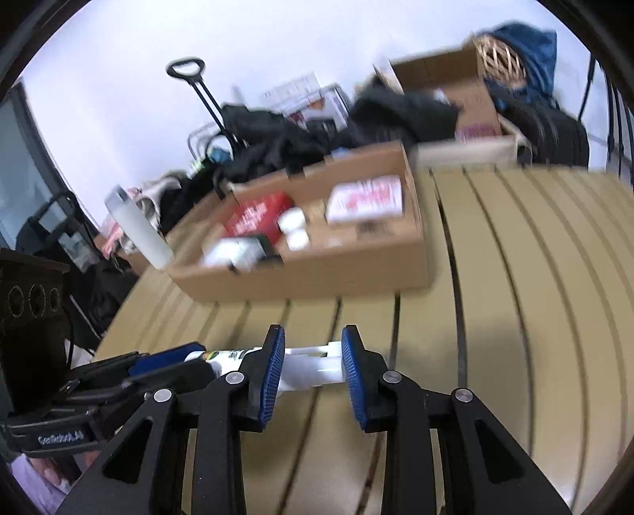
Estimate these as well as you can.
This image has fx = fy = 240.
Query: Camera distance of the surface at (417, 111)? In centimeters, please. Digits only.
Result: 31.0
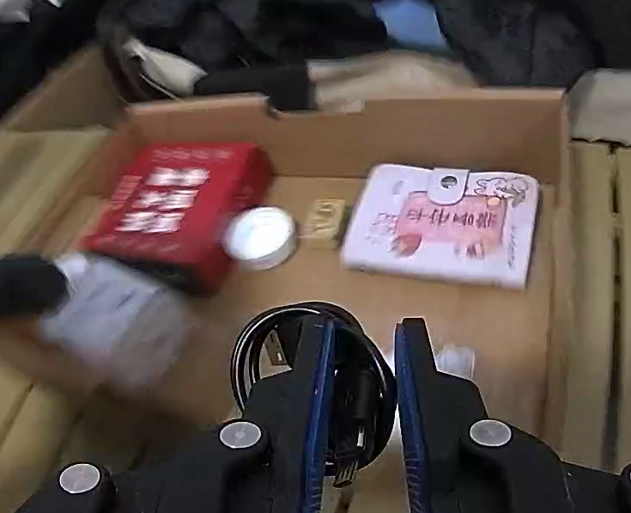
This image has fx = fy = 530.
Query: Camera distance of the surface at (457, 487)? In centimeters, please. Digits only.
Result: 7.5
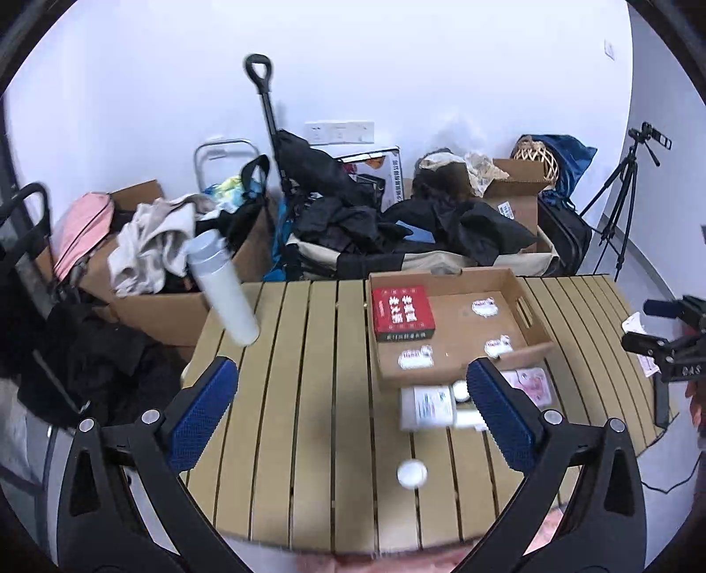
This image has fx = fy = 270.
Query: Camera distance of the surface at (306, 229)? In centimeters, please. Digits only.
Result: 66.5
